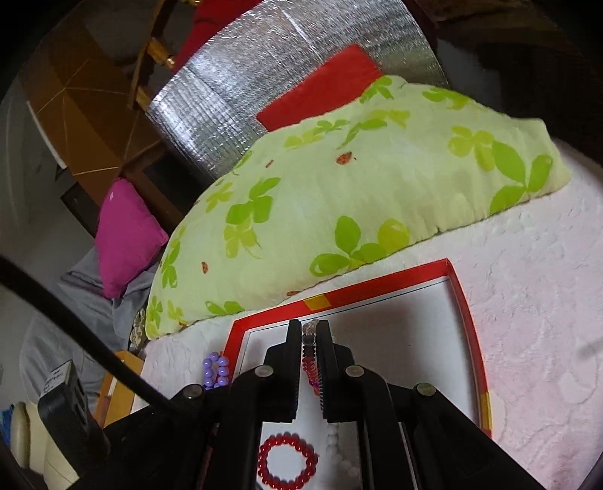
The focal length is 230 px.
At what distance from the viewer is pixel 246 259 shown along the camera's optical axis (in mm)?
302

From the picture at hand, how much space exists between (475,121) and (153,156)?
1.03m

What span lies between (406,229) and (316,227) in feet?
0.32

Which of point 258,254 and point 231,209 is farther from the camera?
point 231,209

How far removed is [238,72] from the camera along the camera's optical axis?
546 mm

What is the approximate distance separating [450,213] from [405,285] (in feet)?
0.30

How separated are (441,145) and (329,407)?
244 mm

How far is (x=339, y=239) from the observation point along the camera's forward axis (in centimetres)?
24.5

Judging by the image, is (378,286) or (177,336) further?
(177,336)

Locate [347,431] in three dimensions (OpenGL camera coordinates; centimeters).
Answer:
(3.4, -13.2, -14.8)

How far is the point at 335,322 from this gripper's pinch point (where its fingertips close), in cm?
11.0

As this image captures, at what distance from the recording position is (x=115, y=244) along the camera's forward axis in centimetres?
61.8

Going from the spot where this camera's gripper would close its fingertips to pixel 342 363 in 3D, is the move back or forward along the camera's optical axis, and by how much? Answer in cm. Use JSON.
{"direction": "back", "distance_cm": 4.1}

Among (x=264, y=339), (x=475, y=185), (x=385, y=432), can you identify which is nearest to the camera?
(x=385, y=432)

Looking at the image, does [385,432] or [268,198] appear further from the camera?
[268,198]

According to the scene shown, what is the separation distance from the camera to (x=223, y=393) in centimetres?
7.2

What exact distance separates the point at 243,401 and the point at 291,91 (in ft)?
2.52

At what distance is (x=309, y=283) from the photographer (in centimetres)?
28.2

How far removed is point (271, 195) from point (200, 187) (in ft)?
2.61

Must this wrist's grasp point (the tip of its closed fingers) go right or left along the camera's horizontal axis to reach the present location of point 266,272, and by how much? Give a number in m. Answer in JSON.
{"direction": "left", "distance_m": 0.051}

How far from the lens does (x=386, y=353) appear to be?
17.9 cm

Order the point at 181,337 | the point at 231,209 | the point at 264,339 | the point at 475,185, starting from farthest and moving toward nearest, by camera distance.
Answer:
the point at 181,337 > the point at 231,209 > the point at 264,339 > the point at 475,185

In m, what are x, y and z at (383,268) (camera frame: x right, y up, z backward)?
(0.087, -0.003, -0.247)

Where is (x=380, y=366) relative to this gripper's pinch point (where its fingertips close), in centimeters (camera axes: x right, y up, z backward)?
(6.2, -4.8, -4.5)

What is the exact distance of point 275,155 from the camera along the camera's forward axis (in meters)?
0.38

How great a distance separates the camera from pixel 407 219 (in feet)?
0.71

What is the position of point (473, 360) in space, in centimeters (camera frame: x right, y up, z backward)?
(12.3, -6.9, -12.6)
